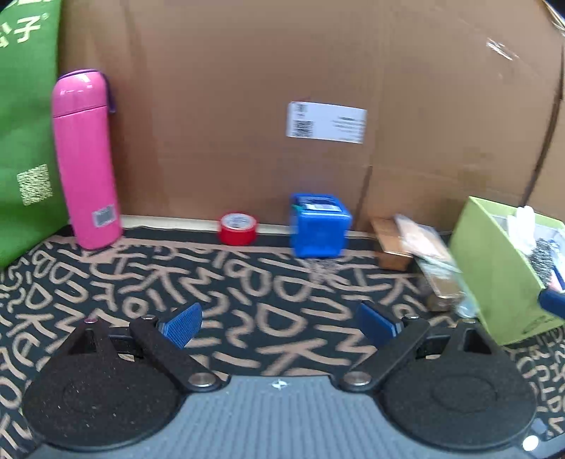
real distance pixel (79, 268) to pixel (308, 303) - 0.25m.
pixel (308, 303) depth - 0.24m.
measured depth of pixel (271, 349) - 0.19m.
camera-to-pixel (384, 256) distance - 0.27m.
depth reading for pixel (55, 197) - 0.23m.
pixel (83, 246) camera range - 0.25m.
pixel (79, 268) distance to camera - 0.23m.
